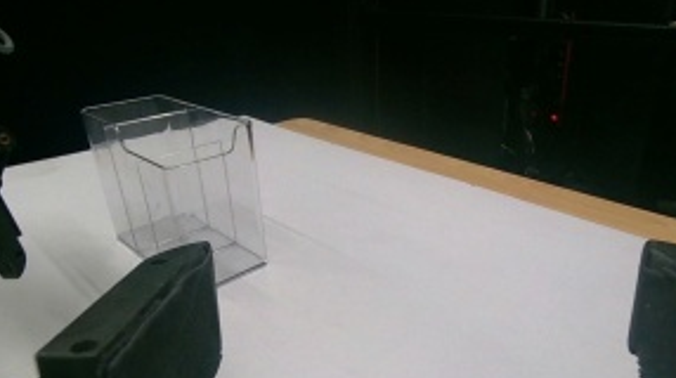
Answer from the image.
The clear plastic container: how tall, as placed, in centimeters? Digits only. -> 9.8
